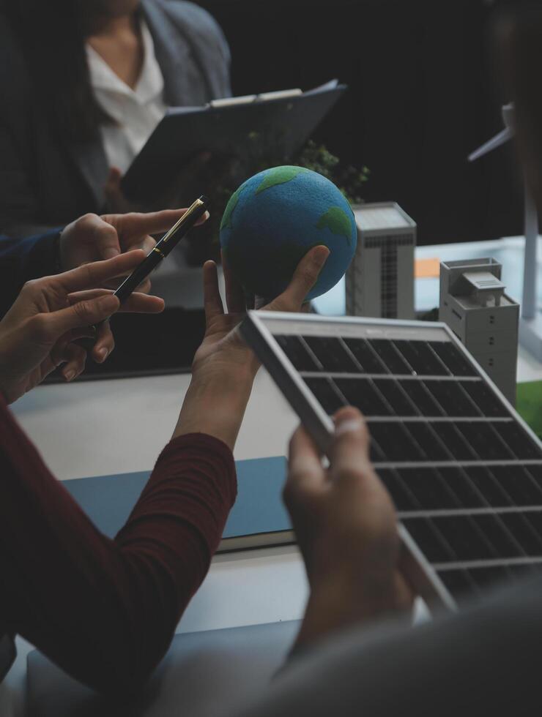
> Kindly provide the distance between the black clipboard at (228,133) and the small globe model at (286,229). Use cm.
It's about 52 cm.
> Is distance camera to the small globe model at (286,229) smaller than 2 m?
yes
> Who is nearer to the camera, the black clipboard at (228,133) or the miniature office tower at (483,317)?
The miniature office tower, I think.
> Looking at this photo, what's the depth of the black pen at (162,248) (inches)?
Roughly 41 in from the viewpoint.
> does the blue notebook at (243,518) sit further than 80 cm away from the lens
yes
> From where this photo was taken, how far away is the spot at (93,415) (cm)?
That's 129 cm.
